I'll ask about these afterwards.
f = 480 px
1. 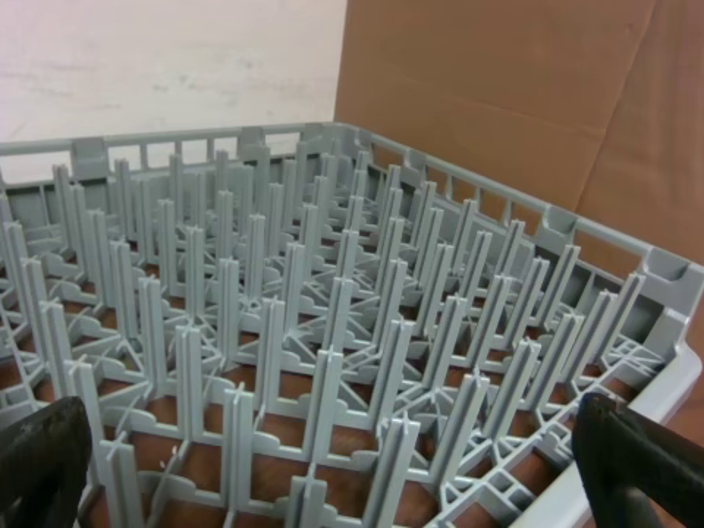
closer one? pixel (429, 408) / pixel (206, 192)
pixel (429, 408)
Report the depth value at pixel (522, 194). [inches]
approximately 19.6 inches
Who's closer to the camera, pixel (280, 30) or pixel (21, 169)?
pixel (21, 169)
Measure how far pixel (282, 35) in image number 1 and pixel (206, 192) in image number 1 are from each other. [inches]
approximately 10.8 inches
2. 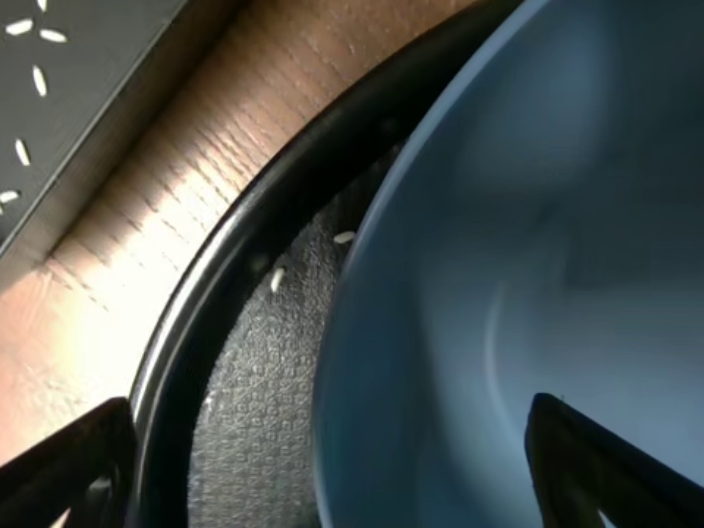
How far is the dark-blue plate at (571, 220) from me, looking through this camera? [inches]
approximately 4.5 inches
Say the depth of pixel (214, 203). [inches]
approximately 5.2 inches
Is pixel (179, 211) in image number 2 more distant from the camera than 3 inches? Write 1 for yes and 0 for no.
1
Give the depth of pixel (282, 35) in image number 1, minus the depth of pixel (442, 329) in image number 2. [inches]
20.7 inches
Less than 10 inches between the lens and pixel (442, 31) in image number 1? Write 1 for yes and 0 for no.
0
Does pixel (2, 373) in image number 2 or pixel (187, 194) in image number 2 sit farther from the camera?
pixel (2, 373) in image number 2
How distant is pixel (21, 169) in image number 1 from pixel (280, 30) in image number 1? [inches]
approximately 14.4 inches
